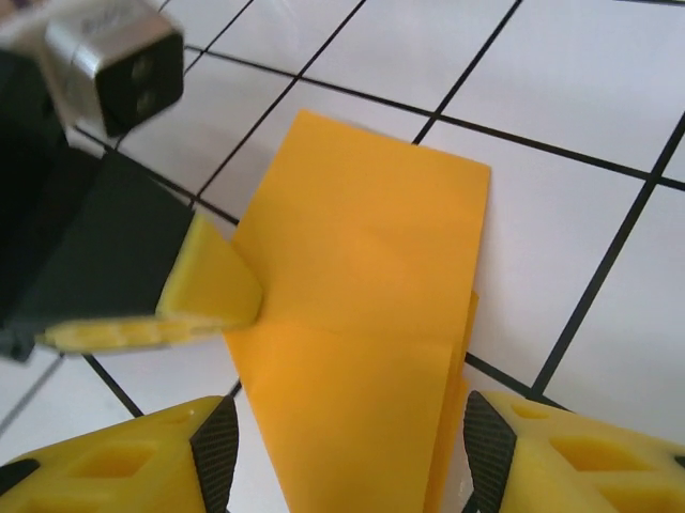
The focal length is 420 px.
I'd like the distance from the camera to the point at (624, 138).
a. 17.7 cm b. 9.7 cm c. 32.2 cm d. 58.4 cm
a
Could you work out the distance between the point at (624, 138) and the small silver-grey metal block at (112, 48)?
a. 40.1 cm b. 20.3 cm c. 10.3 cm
b
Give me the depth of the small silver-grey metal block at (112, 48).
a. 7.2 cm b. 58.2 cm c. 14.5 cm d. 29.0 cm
c
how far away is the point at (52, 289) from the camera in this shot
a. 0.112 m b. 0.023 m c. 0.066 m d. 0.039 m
a
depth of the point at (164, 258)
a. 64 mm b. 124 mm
b
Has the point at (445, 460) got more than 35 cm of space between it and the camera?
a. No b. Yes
a
